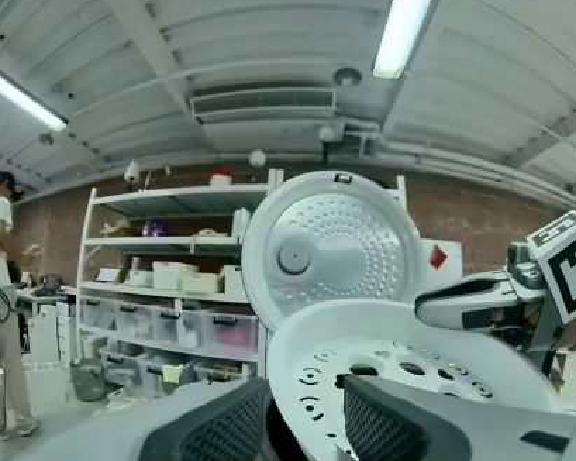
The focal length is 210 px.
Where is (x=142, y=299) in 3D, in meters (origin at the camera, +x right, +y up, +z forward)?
(-1.308, -0.566, 1.639)

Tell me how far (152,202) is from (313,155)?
5.417ft

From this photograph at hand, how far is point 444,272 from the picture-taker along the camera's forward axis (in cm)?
137.7

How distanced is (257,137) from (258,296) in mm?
2134

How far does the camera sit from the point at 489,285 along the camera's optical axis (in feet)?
0.585

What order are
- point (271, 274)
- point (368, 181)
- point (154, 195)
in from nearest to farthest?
point (271, 274)
point (368, 181)
point (154, 195)

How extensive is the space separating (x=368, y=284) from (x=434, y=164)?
239.9cm

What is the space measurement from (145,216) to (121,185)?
2.792 feet

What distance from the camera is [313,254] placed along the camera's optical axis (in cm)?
27.8

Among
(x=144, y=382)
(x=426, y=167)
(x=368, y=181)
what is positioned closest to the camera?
(x=368, y=181)

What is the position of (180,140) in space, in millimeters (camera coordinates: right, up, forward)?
(-1347, 1179, 2558)

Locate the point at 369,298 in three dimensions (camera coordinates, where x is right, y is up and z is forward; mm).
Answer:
(112, -90, 268)

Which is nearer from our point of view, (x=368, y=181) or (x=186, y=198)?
(x=368, y=181)

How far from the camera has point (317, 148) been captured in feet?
7.262

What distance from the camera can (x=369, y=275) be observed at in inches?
10.96

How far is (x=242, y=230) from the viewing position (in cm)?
166.1

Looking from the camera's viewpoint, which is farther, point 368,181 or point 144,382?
point 144,382

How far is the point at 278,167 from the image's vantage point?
2.384 metres

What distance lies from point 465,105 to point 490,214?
4.599 ft

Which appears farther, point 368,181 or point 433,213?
point 433,213

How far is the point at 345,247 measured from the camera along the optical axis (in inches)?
11.31

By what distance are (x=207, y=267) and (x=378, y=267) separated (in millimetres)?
2090

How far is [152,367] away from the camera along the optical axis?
1214mm
